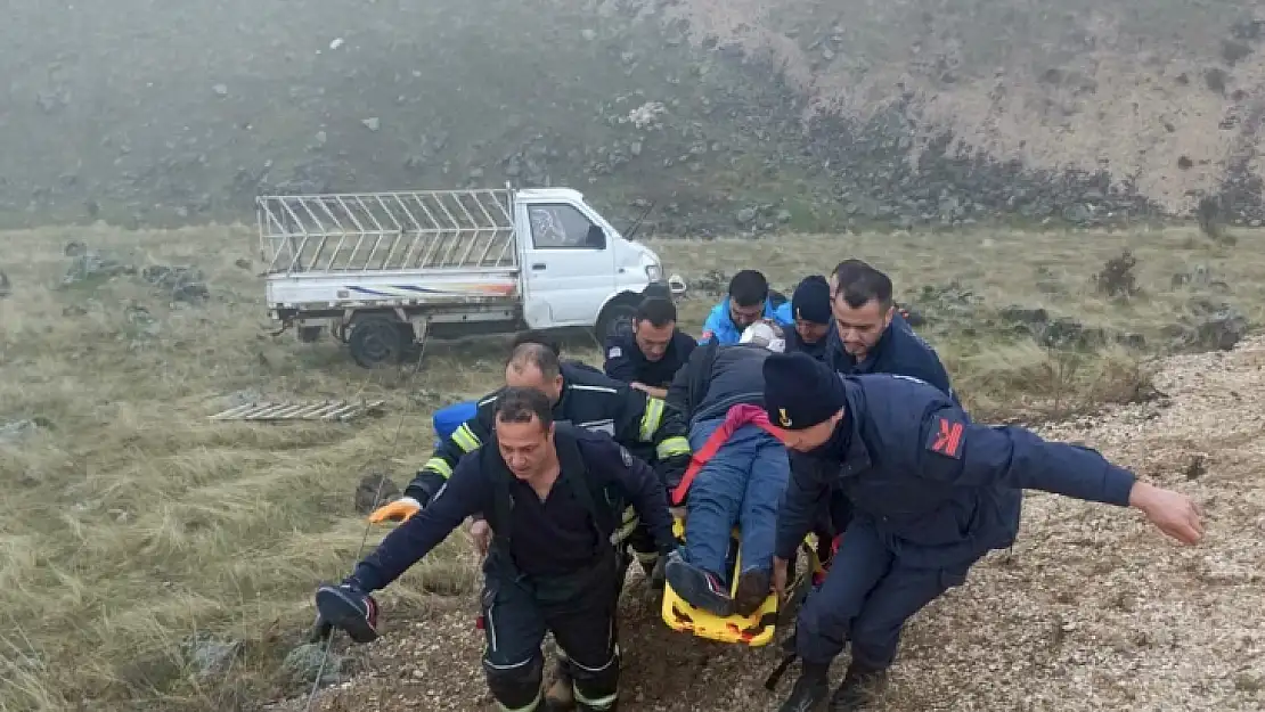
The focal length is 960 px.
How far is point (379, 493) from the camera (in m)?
6.531
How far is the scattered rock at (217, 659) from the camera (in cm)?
459.8
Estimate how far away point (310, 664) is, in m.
4.445
